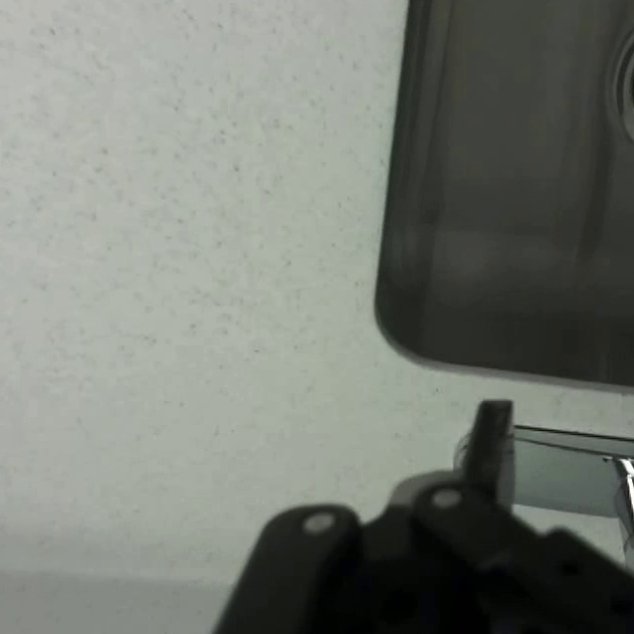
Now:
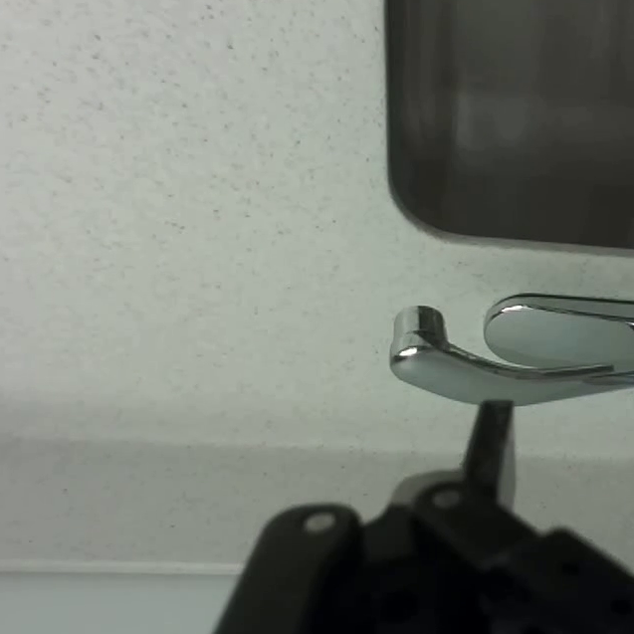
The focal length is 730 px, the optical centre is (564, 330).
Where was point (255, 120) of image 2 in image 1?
[249, 239]
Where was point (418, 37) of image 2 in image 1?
[409, 175]
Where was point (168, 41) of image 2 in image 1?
[175, 159]
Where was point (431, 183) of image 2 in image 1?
[411, 311]
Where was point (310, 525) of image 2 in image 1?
on the gripper
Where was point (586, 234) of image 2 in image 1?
[562, 368]
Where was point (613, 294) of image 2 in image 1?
[587, 428]
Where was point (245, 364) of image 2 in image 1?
[195, 489]
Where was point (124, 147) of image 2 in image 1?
[110, 258]
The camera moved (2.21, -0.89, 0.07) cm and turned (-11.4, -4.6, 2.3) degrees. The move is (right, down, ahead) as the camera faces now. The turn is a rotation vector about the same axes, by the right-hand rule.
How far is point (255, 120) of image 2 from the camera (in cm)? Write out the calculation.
Same point in image 1: (249, 239)
Lens distortion: small
With the camera's turn undone = (249, 239) rotated by (11.4, 4.6, -2.3) degrees = (298, 103)
Parallax in x = 298 - 255 = 43 px
Pixels from centre = 298 - 564 = -266 px
Depth = (focal length * move right - pixels from centre * move ahead) / parallax = (730 * 2.21 - (-266) * 0.07) / 43 = (1613.3 - (-18.62)) / 43 = 1631.92 / 43 = 38.0 cm
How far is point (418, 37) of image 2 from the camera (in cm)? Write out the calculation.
Same point in image 1: (409, 175)
Lens distortion: small
With the camera's turn undone = (409, 175) rotated by (11.4, 4.6, -2.3) degrees = (452, 24)
Parallax in x = 452 - 418 = 34 px
Pixels from centre = 452 - 564 = -112 px
Depth = (focal length * move right - pixels from centre * move ahead) / parallax = (730 * 2.21 - (-112) * 0.07) / 34 = (1613.3 - (-7.84)) / 34 = 1621.14 / 34 = 47.7 cm
